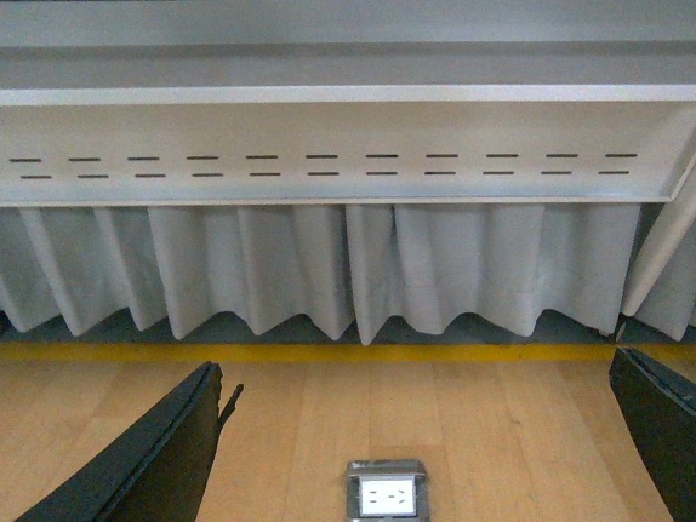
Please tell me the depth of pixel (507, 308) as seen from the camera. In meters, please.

About 0.887 m from the camera.

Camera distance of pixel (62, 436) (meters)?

It's roughly 0.811 m from the lens.

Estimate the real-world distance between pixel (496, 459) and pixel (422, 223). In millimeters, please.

About 403 mm apart.

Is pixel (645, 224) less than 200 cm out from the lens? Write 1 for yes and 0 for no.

1

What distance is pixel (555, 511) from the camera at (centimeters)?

Around 67.0 cm.

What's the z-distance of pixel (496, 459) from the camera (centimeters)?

The camera is 74.6 cm from pixel (496, 459).

